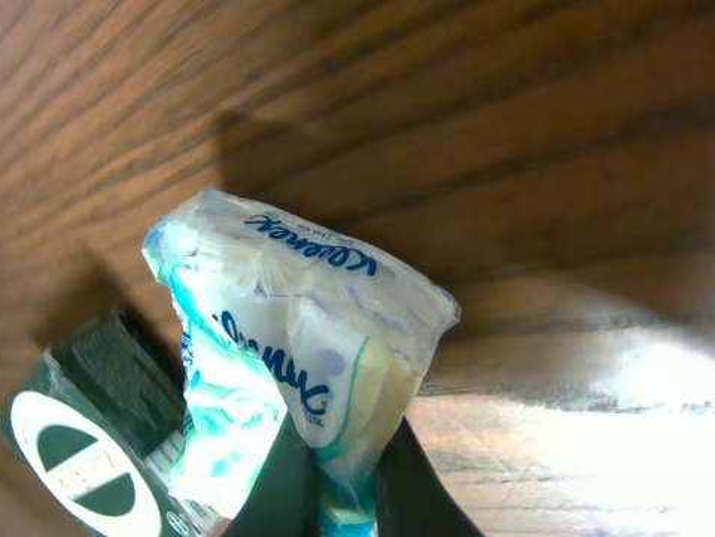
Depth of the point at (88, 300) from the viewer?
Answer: 14.3 cm
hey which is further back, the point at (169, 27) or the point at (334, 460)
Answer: The point at (169, 27)
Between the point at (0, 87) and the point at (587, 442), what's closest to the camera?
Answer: The point at (587, 442)
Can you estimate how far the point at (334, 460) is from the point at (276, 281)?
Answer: 2.9 cm
